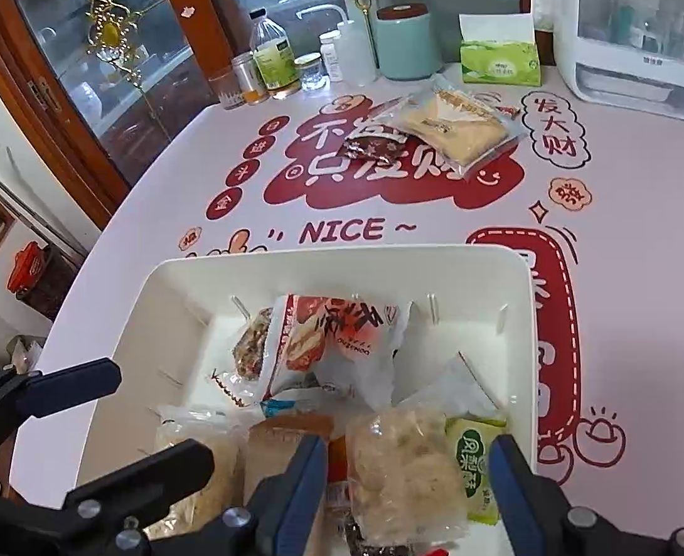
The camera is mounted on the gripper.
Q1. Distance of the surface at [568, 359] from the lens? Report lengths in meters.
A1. about 0.248 m

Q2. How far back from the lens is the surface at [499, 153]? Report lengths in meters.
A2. about 0.413 m

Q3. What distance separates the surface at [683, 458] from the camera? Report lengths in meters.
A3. about 0.169 m

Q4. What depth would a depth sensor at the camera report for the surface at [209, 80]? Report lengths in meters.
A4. about 0.720 m

